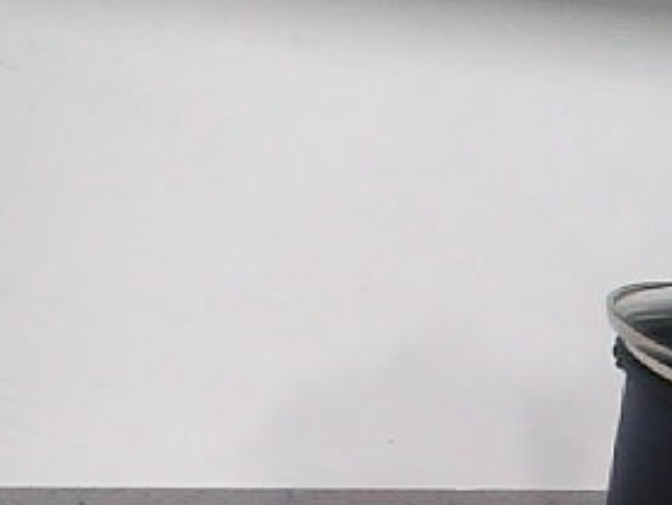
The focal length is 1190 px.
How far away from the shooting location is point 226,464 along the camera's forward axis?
60.5cm

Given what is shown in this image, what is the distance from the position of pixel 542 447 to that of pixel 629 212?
13.5 cm

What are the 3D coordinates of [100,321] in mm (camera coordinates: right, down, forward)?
(-112, 33, 576)

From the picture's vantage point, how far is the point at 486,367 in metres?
0.621

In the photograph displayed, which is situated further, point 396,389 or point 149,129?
point 396,389

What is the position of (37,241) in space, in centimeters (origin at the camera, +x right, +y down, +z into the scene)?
(-13.7, -0.5, 56.1)

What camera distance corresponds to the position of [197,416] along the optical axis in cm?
59.6

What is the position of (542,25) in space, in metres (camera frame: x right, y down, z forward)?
(0.102, -0.111, 0.589)

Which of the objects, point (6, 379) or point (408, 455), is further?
point (408, 455)

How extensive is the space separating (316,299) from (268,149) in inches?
3.10

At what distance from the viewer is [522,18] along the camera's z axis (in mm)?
586

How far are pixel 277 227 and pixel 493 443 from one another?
167 millimetres

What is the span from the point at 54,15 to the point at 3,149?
6.4 cm

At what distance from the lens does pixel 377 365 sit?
60.9 cm

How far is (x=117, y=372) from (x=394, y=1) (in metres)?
0.222

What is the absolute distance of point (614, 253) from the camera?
0.621 meters

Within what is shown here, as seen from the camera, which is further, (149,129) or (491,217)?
(491,217)

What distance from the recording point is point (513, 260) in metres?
0.611

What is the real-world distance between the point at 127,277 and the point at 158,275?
0.58 inches

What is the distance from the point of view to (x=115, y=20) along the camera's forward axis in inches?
21.58

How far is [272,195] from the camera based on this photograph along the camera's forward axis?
0.579 m
